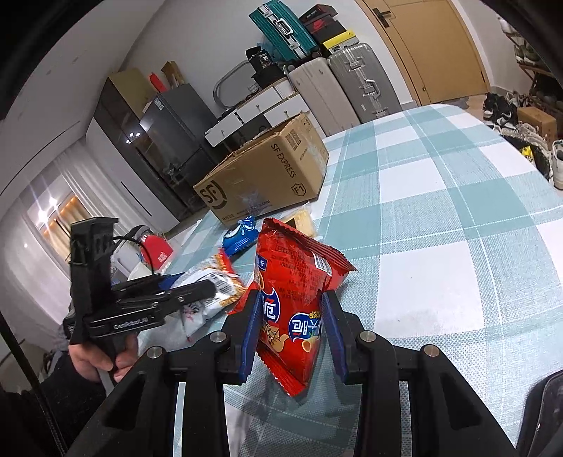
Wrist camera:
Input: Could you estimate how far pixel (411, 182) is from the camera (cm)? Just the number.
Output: 20.7
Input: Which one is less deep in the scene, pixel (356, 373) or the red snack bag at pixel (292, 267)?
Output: pixel (356, 373)
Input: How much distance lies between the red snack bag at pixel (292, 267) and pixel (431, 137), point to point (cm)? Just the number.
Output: 30.4
